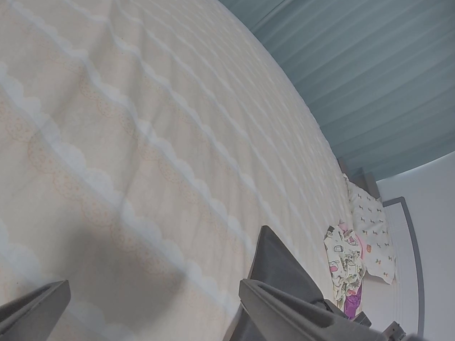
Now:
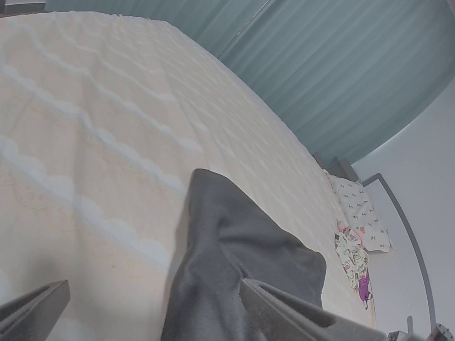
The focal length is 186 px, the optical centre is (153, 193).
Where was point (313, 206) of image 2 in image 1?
[302, 177]
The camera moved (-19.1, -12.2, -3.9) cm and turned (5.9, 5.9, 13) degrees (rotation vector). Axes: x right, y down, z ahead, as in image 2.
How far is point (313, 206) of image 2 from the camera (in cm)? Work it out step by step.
Match in image 1: (302, 177)
Lens distortion: too large to triangulate
Depth ≈ 49.0 cm
